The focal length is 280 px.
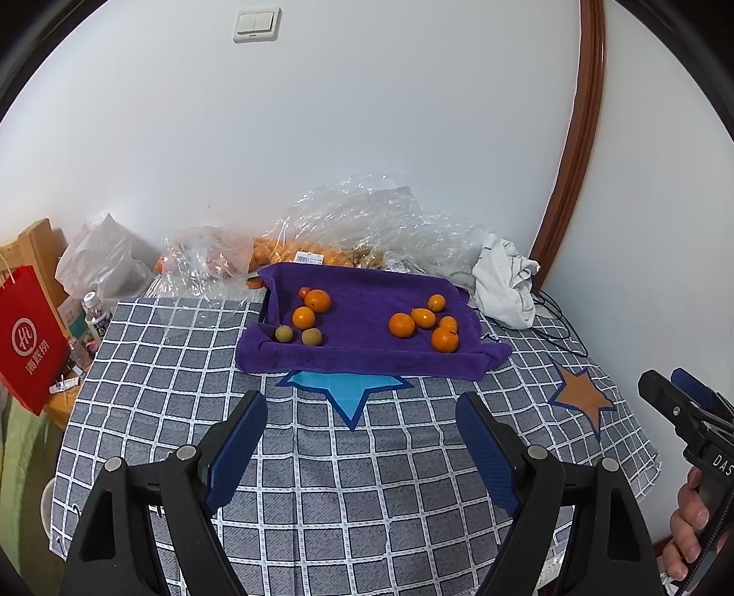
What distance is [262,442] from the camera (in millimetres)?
262

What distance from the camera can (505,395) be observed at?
0.37m

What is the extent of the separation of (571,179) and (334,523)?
875 mm

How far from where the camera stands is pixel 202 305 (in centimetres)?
40.8

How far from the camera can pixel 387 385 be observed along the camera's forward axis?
0.36 meters

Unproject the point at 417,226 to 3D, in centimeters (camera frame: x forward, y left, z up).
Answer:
(59.0, -10.7, 15.3)

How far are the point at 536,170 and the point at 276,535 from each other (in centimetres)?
87.9

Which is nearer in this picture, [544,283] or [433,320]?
[433,320]

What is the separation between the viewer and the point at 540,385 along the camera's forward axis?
38.9 centimetres

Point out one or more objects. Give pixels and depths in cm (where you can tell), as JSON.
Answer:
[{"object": "crumpled white cloth", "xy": [505, 280], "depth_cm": 50.8}, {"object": "purple towel-lined tray", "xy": [362, 363], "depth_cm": 35.9}, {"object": "red paper bag", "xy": [26, 335]}]

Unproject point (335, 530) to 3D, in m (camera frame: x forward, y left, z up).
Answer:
(0.198, 0.029, -0.216)

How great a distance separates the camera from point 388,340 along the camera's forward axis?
1.395ft

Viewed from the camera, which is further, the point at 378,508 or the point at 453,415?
the point at 453,415

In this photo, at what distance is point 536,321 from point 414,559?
0.54 m

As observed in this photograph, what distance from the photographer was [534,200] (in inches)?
25.60

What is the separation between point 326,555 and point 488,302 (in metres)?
0.48

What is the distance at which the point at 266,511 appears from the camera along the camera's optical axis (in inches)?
7.88
